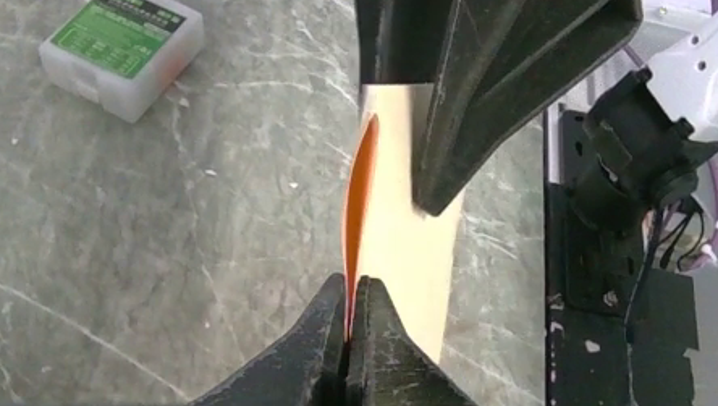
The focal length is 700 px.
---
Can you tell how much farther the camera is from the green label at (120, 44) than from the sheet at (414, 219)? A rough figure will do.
roughly 38 cm

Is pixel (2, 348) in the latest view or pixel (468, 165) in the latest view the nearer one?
pixel (468, 165) in the latest view

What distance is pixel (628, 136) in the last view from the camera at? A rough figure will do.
roughly 48 cm

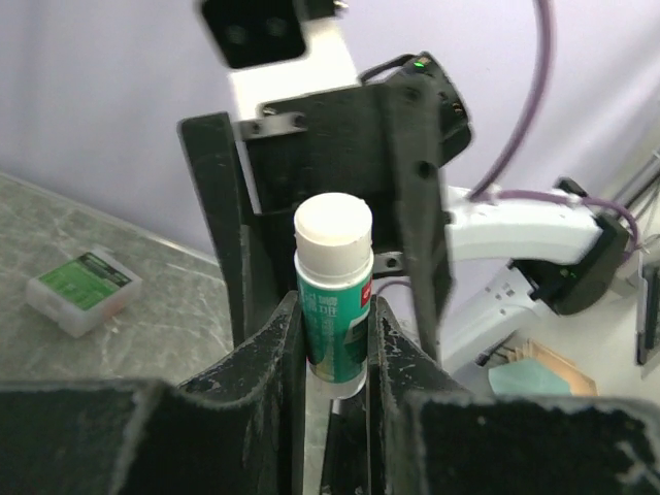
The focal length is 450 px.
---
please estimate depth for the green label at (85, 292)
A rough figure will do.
roughly 59 cm

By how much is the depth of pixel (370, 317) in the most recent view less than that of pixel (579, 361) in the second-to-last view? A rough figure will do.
41 cm

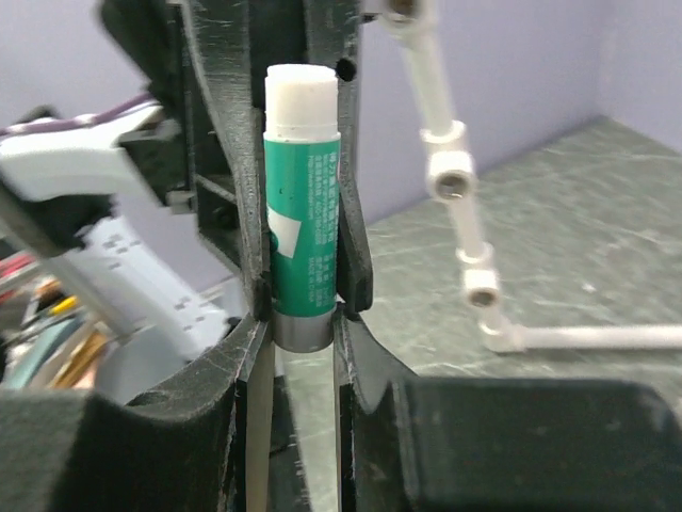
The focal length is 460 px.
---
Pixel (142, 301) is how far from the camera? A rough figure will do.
roughly 51 cm

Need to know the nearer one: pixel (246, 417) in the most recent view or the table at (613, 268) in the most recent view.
pixel (246, 417) in the most recent view

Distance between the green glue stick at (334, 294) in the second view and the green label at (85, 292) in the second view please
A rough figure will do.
roughly 58 cm

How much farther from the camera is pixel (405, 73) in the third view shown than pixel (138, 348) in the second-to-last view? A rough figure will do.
14 cm

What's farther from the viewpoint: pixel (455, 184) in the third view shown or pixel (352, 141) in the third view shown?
pixel (455, 184) in the third view shown

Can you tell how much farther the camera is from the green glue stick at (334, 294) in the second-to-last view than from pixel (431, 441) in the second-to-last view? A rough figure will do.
roughly 7 cm

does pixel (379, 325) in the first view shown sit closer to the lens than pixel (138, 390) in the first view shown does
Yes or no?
yes

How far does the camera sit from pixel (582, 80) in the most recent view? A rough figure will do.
roughly 85 cm

